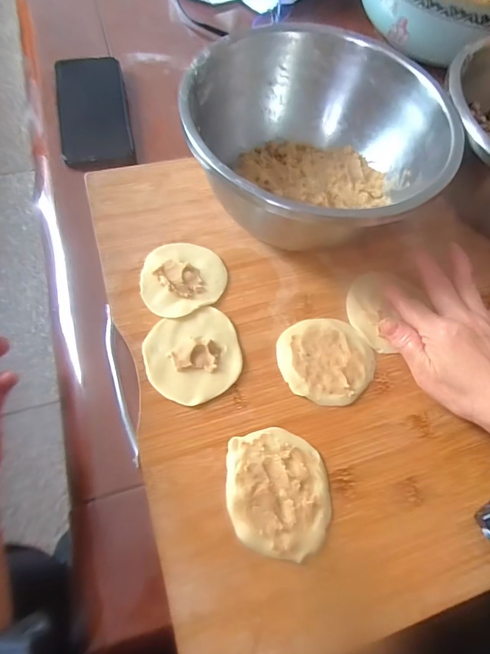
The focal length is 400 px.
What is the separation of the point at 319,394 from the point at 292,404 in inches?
0.94

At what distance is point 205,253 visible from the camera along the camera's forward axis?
0.380m

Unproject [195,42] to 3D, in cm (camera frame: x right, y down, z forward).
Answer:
(-6.7, -38.7, 54.7)

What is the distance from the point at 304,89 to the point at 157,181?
0.596 feet

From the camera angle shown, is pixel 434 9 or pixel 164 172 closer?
pixel 164 172

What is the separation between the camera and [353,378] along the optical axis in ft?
1.099

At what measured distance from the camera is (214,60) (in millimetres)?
352

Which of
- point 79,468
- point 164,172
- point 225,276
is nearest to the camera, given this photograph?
point 79,468

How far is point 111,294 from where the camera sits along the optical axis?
1.163ft

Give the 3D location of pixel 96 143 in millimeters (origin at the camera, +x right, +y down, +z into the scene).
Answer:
(-164, -202, 443)

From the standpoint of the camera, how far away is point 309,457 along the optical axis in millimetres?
305

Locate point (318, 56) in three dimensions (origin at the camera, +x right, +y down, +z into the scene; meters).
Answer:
(0.073, -0.269, 0.400)

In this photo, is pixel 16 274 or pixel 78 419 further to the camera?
pixel 16 274

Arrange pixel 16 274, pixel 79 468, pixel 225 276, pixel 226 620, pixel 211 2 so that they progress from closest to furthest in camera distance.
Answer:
pixel 226 620
pixel 79 468
pixel 225 276
pixel 211 2
pixel 16 274

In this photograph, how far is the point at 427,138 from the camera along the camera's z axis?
376mm

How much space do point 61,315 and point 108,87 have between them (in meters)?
0.288

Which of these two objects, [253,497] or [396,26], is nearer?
[253,497]

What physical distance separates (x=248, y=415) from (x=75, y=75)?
17.73 inches

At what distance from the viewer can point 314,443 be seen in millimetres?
313

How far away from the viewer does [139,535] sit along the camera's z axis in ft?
1.042

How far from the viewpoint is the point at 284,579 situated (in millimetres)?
271

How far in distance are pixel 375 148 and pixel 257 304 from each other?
0.728 ft

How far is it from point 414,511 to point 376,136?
14.12 inches
